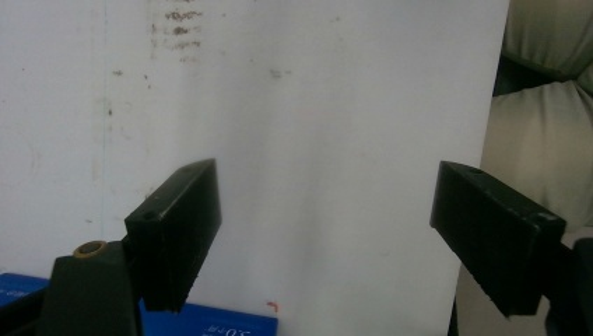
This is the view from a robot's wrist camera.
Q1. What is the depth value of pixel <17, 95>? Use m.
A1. 0.245 metres.

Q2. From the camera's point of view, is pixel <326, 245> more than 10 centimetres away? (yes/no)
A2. Yes.

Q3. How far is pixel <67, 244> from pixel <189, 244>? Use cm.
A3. 24.6 centimetres.

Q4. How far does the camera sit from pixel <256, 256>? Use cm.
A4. 24.6 centimetres.

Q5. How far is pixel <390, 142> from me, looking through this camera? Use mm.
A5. 230 millimetres.

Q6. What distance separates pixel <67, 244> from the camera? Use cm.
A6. 25.6 centimetres.

